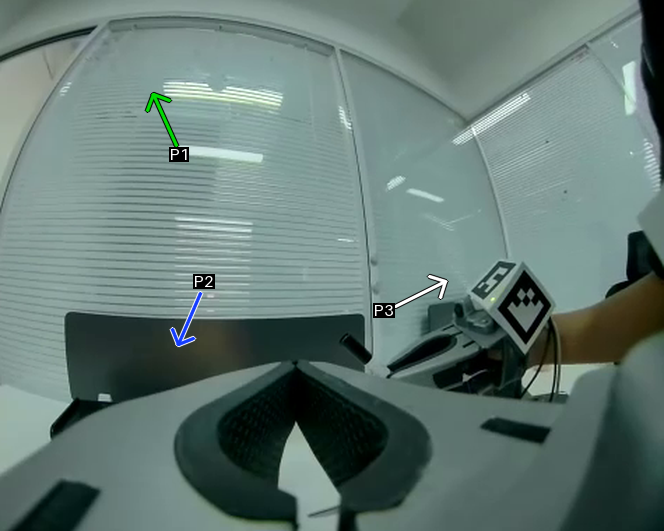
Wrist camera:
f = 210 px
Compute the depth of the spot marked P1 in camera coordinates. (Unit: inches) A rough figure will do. 17 inches
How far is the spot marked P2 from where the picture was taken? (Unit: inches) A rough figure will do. 15 inches
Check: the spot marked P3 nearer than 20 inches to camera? no
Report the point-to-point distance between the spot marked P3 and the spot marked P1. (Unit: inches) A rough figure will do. 53 inches
